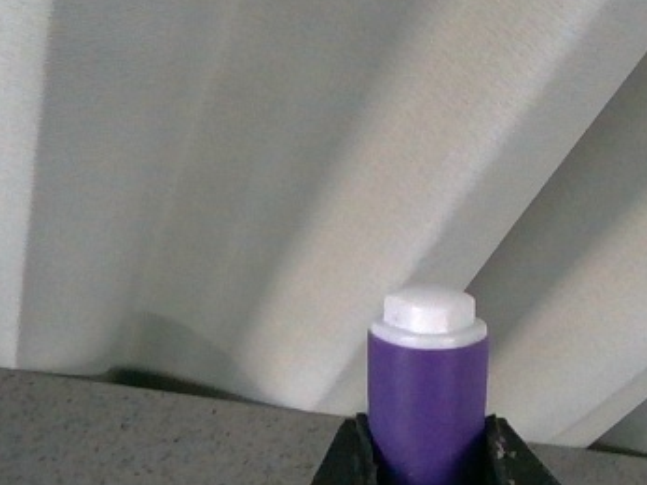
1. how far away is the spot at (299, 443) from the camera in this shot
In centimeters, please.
38.5 cm
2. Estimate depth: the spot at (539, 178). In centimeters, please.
30.4 cm
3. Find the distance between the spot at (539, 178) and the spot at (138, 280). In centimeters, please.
19.2 cm
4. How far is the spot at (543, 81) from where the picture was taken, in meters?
0.248 m
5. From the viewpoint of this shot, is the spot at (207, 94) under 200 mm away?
No
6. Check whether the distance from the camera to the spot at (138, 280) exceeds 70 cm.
No
